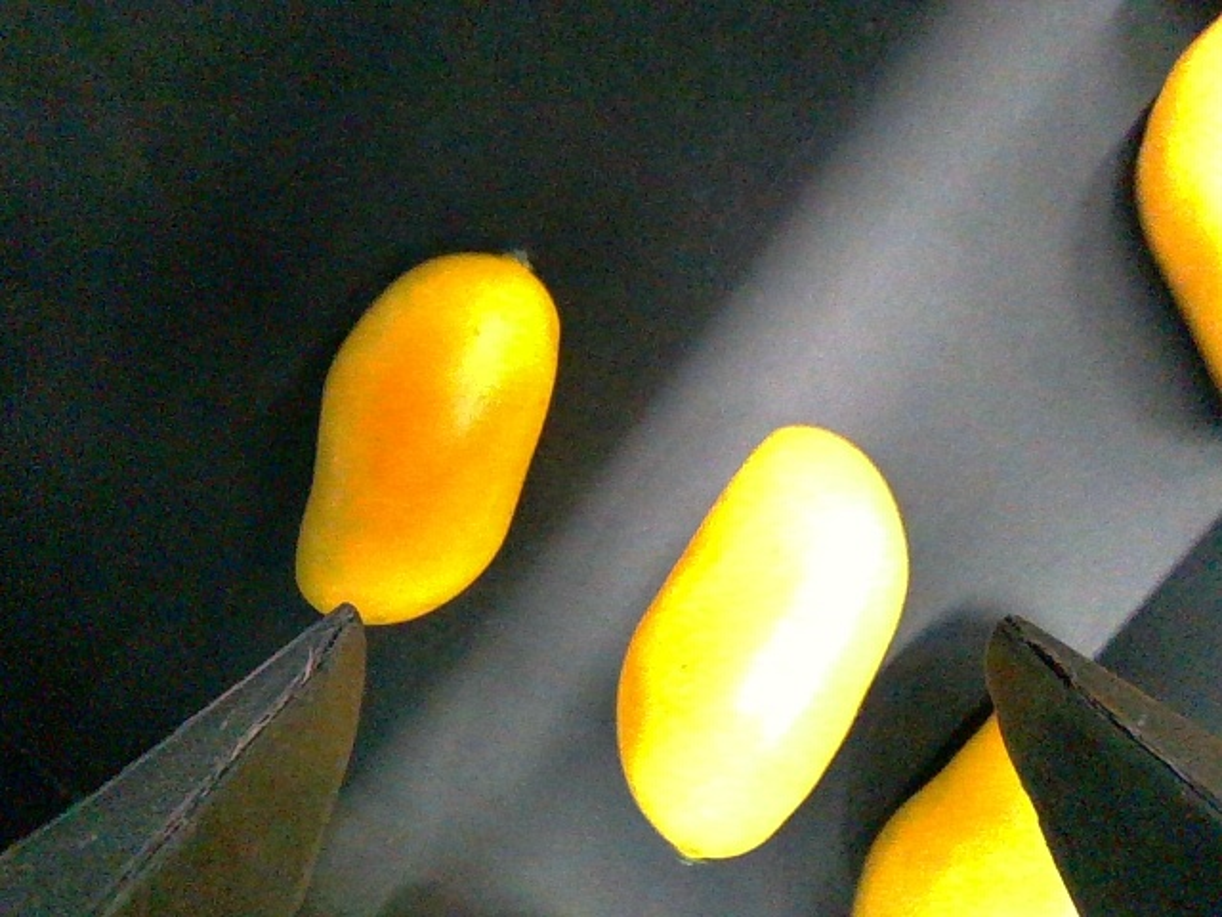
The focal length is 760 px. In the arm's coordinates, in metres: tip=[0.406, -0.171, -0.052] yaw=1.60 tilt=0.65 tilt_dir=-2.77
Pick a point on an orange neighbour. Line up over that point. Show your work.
Orange neighbour: at (432, 440)
Spot straight below the gripper: (733, 588)
Error right in the image ≈ -0.080 m
Error up in the image ≈ 0.038 m
Image right, in the arm's axes = (cos(yaw), sin(yaw)) = (cos(1.60), sin(1.60)) = (-0.029, 1.000)
Image up, in the arm's axes = (-sin(yaw), cos(yaw)) = (-1.000, -0.029)
Move = error right · image right + error up · image up = -0.080 · (-0.029, 1.000) + 0.038 · (-1.000, -0.029) = (-0.036, -0.081) m
New position = tip + move = (0.406, -0.171) + (-0.036, -0.081) = (0.370, -0.252) m
Length of the move = √((-0.036)² + (-0.081)²) = 0.089 m
Already lined up (within 0.02 m)? 0.089 ≥ 0.02, so no
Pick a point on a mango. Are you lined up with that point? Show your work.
Mango: at (762, 640)
Spot straight below the gripper: (733, 588)
Error right in the image ≈ 0.008 m
Error up in the image ≈ -0.012 m
Image right, in the arm's axes = (cos(yaw), sin(yaw)) = (cos(1.60), sin(1.60)) = (-0.029, 1.000)
Image up, in the arm's axes = (-sin(yaw), cos(yaw)) = (-1.000, -0.029)
Move = error right · image right + error up · image up = 0.008 · (-0.029, 1.000) + (-0.012) · (-1.000, -0.029) = (0.012, 0.008) m
New position = tip + move = (0.406, -0.171) + (0.012, 0.008) = (0.418, -0.163) m
Length of the move = √(0.012² + 0.008²) = 0.014 m
Lined up (within 0.02 m)? 0.014 < 0.02, so yes
